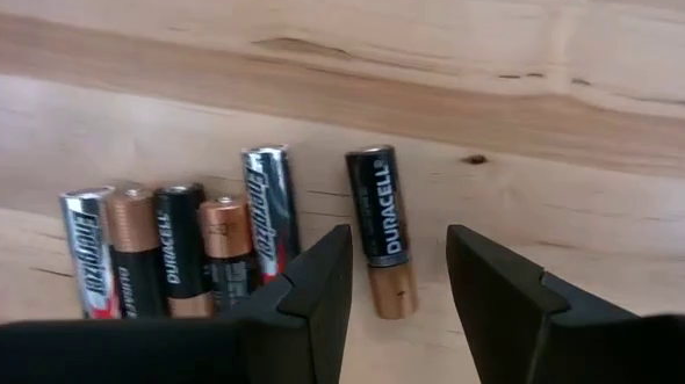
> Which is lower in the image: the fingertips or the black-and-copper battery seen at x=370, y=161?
the fingertips
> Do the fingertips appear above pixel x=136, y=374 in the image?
yes
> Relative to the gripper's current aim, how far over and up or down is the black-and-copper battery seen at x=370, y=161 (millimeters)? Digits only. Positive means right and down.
(-10, -22)
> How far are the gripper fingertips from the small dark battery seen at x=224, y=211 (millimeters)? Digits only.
53
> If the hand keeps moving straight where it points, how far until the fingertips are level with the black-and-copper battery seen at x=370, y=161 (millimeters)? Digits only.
6
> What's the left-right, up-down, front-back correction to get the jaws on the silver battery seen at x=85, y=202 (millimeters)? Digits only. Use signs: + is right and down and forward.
(-94, -10, 4)
